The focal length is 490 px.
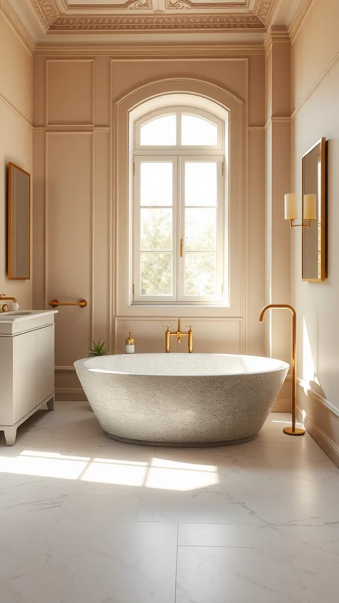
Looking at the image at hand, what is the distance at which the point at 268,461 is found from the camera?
8.51ft

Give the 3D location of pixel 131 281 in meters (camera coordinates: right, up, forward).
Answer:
(-0.31, 0.17, 4.02)

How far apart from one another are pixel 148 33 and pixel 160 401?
2.84 metres

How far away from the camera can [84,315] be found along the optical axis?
3922mm

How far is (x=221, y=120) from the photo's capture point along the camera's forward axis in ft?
13.3

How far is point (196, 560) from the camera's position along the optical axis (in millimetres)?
1617

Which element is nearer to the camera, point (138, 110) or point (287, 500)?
point (287, 500)

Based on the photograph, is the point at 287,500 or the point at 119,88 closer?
the point at 287,500

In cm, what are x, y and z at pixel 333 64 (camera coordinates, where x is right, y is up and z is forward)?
(88, 127, 263)

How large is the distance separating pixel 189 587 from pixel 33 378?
77.2 inches

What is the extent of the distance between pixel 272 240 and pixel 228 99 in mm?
1199

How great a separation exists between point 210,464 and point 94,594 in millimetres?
1184

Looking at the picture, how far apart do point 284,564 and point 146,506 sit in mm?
649

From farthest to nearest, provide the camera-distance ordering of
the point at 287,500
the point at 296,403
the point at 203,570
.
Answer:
the point at 296,403 → the point at 287,500 → the point at 203,570

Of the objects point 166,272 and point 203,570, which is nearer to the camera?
point 203,570

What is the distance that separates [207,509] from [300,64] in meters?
2.92

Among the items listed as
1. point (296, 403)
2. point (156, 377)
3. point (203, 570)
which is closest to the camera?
point (203, 570)

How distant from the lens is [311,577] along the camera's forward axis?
1530 millimetres

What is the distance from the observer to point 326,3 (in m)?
2.76

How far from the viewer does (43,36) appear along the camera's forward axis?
3.81m

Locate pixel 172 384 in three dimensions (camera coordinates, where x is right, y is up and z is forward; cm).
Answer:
(2, -45, 264)

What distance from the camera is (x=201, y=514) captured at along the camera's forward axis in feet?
6.46

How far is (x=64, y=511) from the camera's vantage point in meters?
1.99
